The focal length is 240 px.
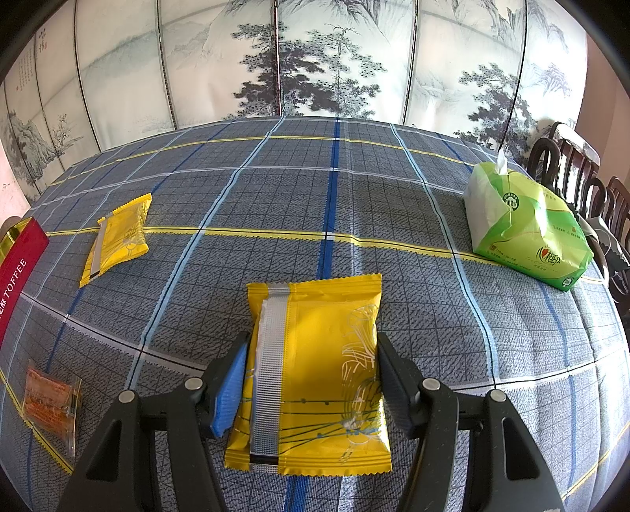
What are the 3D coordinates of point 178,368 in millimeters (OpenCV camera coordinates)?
(-73, 53, 112)

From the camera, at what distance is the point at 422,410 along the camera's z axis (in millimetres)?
63

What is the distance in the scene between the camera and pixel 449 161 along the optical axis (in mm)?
291

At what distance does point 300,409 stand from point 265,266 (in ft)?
0.322

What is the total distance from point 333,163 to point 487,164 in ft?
0.549

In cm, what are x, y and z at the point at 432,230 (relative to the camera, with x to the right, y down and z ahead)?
(10.3, -3.6, 18.4)

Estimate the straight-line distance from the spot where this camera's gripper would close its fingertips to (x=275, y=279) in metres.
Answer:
0.045

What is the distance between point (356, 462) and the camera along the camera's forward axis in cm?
7.0

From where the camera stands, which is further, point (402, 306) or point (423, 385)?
point (402, 306)

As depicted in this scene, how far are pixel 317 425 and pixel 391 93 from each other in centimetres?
100.8

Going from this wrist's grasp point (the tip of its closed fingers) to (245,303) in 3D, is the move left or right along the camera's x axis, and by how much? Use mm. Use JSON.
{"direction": "left", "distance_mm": 40}

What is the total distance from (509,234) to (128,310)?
11.18 inches

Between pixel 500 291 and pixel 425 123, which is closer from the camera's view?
pixel 500 291

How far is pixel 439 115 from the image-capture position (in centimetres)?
72.7

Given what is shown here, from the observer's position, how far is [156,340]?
12.2cm

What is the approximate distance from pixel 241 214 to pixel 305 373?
148 mm

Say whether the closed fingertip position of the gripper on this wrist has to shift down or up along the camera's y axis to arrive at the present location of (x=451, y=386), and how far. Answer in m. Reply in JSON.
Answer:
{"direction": "down", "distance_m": 0.024}

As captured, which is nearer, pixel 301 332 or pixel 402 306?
pixel 301 332

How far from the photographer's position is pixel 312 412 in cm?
8.3

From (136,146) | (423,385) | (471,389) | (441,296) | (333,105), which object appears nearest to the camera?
(423,385)

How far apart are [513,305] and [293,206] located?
199 mm

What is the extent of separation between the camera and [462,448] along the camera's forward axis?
8.2cm

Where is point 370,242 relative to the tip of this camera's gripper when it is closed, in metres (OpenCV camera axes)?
(0.043, -0.058, 0.044)

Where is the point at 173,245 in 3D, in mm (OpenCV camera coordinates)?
(-110, -22, 173)

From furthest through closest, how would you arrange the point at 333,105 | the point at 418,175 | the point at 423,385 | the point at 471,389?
the point at 333,105, the point at 418,175, the point at 471,389, the point at 423,385

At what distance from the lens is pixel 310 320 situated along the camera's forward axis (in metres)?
0.109

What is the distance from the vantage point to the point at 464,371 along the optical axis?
0.108 metres
